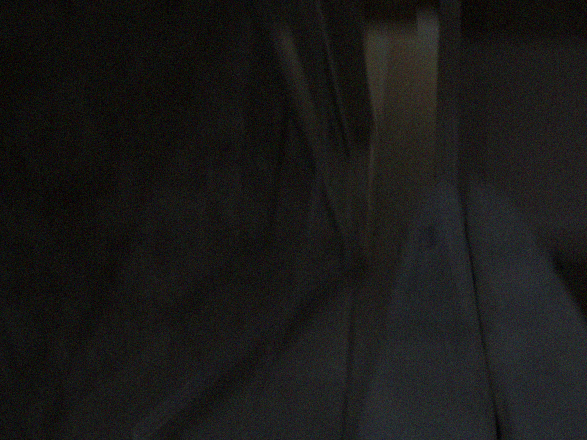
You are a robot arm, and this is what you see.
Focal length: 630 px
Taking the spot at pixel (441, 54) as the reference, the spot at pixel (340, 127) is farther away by 24 centimeters.
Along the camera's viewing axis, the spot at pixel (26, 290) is 82 centimeters out.
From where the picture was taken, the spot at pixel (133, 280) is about 81 centimeters away.
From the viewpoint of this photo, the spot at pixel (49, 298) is 81 centimeters away.
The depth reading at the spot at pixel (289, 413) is 73 centimeters.
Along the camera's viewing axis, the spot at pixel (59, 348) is 79 centimeters out.
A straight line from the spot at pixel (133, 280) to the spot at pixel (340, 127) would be 31 centimeters long.
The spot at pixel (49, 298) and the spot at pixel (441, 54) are 57 centimeters apart.
